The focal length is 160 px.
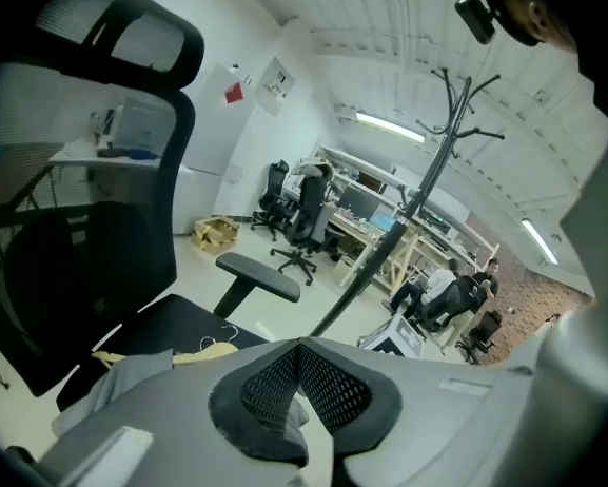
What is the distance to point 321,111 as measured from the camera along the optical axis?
246.6 centimetres

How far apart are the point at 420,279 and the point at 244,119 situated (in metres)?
2.76

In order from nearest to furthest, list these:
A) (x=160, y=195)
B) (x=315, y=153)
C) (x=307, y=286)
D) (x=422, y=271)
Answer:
(x=160, y=195)
(x=307, y=286)
(x=422, y=271)
(x=315, y=153)

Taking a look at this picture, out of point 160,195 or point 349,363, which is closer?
point 349,363

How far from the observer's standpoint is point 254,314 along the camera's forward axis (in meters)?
1.06

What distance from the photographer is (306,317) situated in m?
1.27

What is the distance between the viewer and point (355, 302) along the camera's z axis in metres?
1.88

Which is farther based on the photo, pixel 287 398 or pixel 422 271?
pixel 422 271

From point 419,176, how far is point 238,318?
4.46 m

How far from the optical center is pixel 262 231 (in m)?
2.42

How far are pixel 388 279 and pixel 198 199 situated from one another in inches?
121.29

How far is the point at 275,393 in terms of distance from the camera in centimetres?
6.8

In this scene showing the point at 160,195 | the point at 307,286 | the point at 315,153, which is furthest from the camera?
the point at 315,153

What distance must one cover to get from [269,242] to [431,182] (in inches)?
77.28

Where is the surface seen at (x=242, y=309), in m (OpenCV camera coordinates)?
(-0.444, 0.480, 1.053)

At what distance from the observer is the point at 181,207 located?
1.18m

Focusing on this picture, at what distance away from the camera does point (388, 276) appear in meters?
2.71

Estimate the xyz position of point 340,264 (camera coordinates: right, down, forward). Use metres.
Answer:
(0.577, 0.318, 2.444)

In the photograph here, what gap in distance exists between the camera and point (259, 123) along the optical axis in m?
1.65

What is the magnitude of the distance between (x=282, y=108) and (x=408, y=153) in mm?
2849

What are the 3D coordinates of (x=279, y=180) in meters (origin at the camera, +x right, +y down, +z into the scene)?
(-0.373, -0.992, 2.412)

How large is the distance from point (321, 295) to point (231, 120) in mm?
1880

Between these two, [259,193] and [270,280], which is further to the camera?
[259,193]
